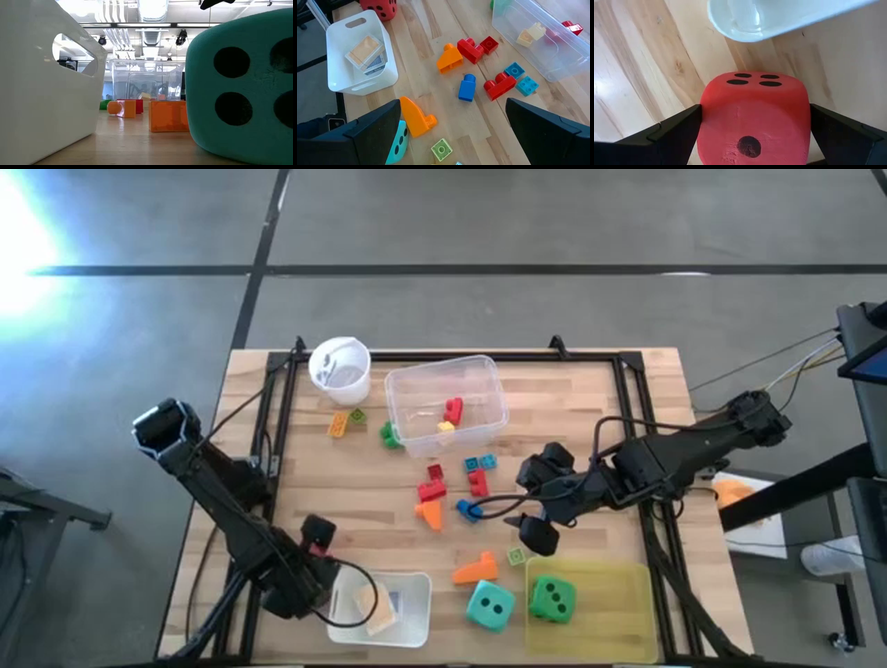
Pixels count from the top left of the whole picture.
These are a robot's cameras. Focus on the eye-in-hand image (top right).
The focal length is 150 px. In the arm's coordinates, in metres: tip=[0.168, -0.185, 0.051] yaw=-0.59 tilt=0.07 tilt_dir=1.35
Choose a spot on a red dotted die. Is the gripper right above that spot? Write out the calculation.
Red dotted die: pixel (754, 119)
Where the gripper would land: (755, 109)
Offset right in the image ≈ -0.001 m
Offset up in the image ≈ 0.000 m
Image right, in the arm's axes = (cos(yaw), sin(yaw)) = (cos(-0.59), sin(-0.59)) = (0.831, -0.556)
Image up, in the arm's axes = (-sin(yaw), cos(yaw)) = (0.556, 0.831)
Move = offset right · image right + offset up · image up = -0.001 · (0.831, -0.556) + 0.000 · (0.556, 0.831) = (-0.001, 0.001) m
Target = tip + move = (0.168, -0.185) + (-0.001, 0.001) = (0.167, -0.184) m
Distance to move = √((-0.001)² + 0.001²) = 0.001 m
Lined up (within 0.02 m)? 0.001 < 0.02, so yes
